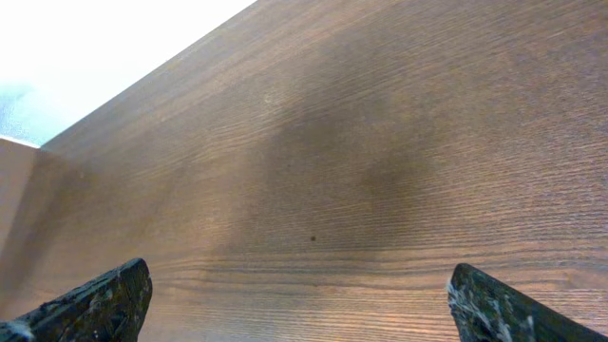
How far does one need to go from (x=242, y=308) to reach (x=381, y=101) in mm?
241

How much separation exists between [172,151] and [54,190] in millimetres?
475

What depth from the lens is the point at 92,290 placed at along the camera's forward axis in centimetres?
7.1

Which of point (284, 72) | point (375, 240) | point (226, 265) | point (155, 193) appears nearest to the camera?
point (375, 240)

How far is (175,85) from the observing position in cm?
54.0

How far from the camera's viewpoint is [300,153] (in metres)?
0.324

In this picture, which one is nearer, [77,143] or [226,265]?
[226,265]

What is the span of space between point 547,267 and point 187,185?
389mm

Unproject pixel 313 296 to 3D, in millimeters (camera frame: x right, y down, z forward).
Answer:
(10, 109, 264)

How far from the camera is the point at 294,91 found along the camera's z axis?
36.0cm

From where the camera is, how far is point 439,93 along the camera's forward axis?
25.8 centimetres

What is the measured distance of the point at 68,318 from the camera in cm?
6.2

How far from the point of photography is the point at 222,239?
35.0 cm

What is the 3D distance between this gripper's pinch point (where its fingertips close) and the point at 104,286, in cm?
5.2

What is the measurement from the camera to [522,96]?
22.0 centimetres

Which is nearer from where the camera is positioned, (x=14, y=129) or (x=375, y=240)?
(x=375, y=240)

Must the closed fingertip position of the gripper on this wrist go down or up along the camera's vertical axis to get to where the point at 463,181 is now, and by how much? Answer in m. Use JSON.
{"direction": "up", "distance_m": 0.026}

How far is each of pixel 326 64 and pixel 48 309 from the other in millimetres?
327

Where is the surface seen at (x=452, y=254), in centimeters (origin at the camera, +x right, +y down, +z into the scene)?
(10.6, 5.9, 21.5)

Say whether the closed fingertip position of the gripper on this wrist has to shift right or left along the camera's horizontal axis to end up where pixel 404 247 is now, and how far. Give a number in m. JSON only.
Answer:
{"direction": "right", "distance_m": 0.078}

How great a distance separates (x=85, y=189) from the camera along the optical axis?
0.624 metres

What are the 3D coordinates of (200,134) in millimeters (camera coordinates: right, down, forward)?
(-145, -51, 444)

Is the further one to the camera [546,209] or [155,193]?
[155,193]

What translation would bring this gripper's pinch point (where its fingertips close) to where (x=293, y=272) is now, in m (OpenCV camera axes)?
(-0.008, 0.059, 0.189)

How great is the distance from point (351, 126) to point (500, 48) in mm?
133

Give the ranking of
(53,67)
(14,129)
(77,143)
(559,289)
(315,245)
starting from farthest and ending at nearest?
(14,129)
(77,143)
(53,67)
(315,245)
(559,289)

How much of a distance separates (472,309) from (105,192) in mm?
632
